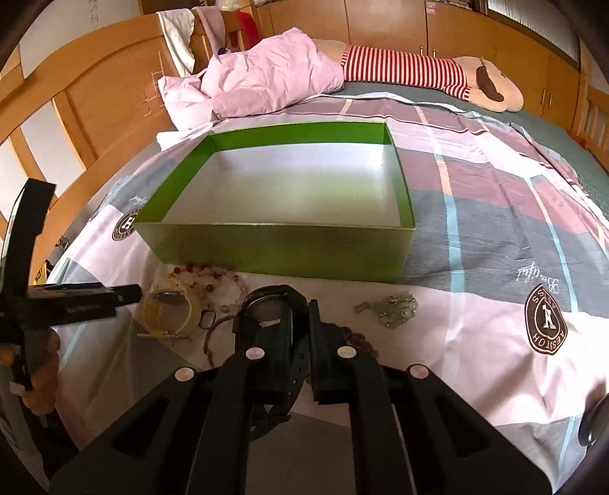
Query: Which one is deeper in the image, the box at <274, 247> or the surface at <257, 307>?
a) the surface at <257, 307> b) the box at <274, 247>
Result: b
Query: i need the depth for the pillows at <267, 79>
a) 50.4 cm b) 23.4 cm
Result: a
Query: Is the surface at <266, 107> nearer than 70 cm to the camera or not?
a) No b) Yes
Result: b
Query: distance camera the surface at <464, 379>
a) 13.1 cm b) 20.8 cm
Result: a
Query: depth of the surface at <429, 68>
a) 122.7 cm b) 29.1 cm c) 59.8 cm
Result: c
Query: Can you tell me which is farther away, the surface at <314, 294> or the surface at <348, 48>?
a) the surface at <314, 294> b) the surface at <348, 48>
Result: b
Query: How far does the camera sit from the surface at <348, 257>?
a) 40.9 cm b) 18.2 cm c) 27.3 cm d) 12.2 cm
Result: b
